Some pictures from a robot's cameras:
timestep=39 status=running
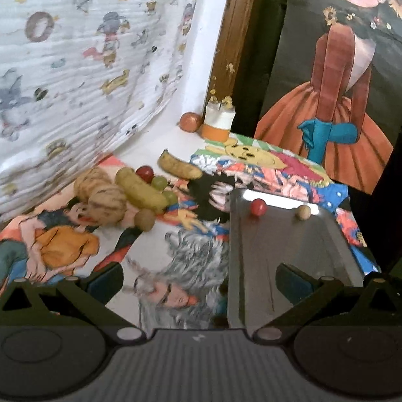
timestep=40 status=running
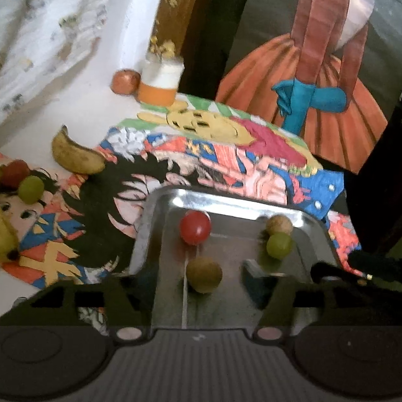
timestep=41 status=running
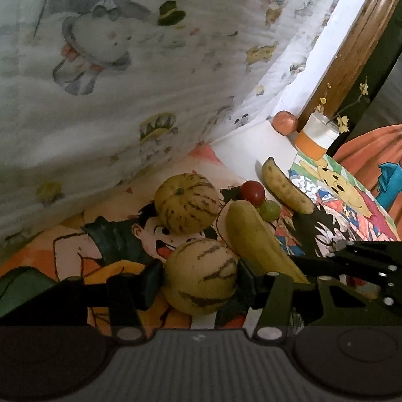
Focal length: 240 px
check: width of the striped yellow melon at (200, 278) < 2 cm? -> no
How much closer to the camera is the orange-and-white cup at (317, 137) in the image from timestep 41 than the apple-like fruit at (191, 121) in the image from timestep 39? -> 18.6 cm
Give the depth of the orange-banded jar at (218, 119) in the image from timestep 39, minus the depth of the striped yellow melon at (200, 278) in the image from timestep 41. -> 48.5 cm
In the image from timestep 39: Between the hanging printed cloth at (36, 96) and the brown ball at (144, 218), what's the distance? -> about 19.6 cm
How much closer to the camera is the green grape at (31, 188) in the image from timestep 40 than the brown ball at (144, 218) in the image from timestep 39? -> 10.3 cm
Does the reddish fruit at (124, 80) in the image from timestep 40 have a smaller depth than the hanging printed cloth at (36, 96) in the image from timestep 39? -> no
